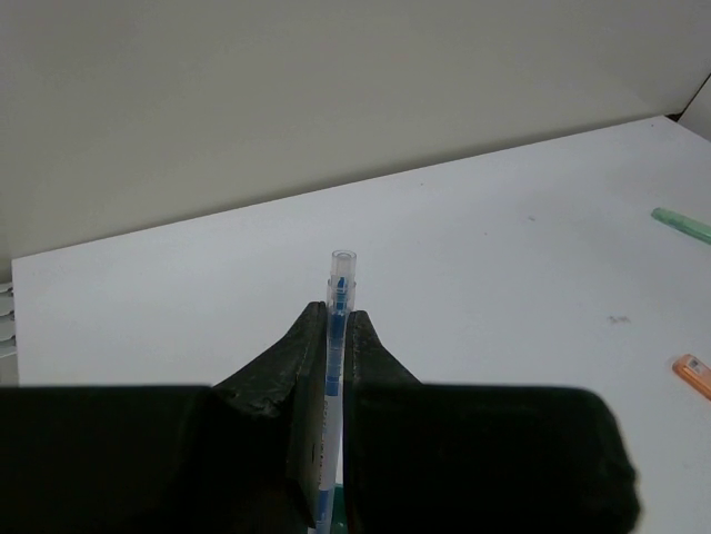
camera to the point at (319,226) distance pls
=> Roughly 50.6 centimeters
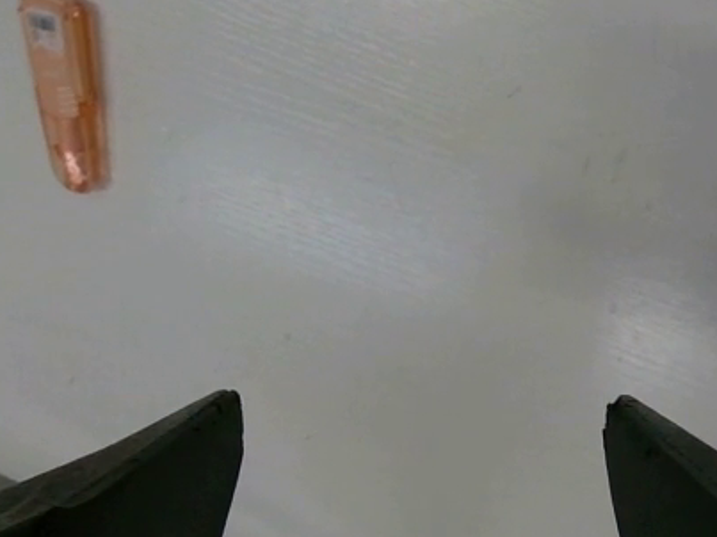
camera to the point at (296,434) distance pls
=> Roughly 37.6 centimeters
